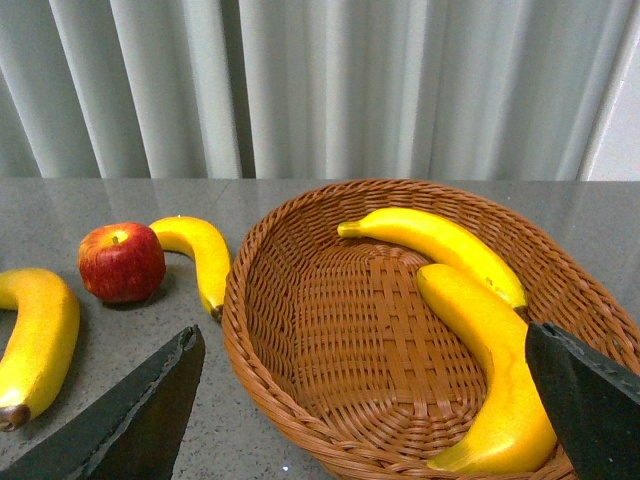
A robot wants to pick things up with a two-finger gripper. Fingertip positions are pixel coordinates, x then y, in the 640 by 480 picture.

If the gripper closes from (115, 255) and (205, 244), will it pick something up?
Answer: No

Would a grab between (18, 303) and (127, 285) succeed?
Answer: No

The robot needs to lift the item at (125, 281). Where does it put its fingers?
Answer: [[74, 269], [171, 257]]

